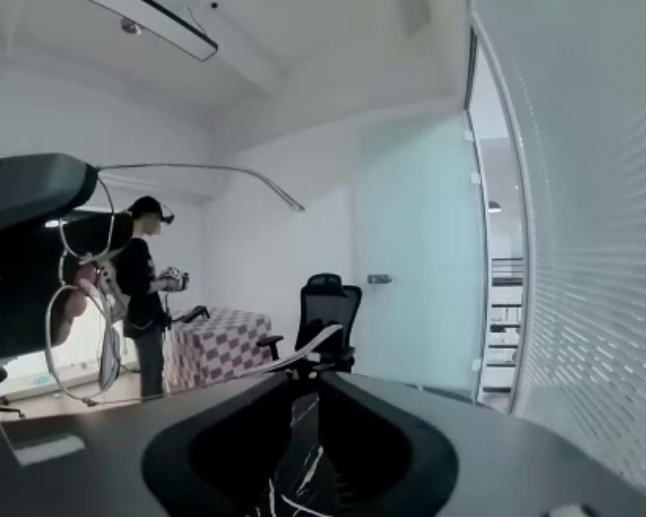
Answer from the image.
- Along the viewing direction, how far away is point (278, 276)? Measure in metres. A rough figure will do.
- Around 2.54 m
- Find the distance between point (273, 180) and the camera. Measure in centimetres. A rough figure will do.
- Around 259 cm
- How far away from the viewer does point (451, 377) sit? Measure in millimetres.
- Around 1742 mm
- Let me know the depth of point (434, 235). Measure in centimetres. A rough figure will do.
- Around 181 cm
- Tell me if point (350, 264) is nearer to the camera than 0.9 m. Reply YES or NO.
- NO
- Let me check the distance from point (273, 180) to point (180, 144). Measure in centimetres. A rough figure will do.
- Around 163 cm
